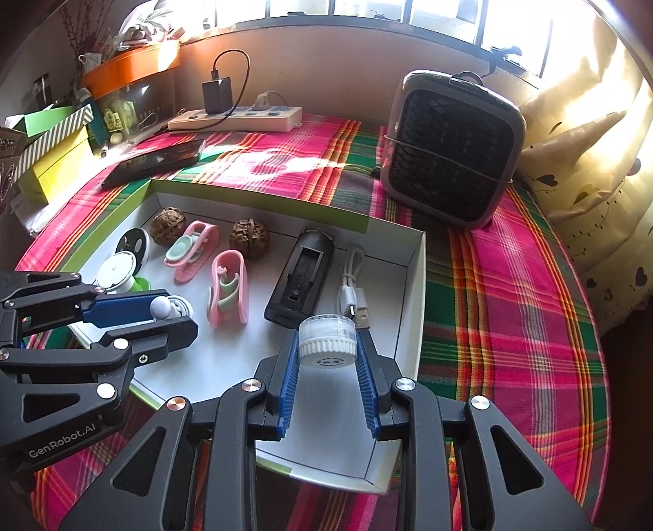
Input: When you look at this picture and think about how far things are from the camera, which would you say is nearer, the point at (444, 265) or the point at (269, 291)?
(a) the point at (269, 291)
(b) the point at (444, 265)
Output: a
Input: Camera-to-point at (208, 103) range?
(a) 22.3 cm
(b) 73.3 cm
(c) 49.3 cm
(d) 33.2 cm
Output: d
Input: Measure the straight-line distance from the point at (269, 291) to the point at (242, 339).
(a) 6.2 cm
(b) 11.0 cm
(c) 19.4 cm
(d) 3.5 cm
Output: d
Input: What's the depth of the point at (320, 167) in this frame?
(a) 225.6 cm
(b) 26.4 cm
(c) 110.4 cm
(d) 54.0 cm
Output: b
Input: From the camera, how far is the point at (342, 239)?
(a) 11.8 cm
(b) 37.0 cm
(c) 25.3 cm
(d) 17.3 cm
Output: d
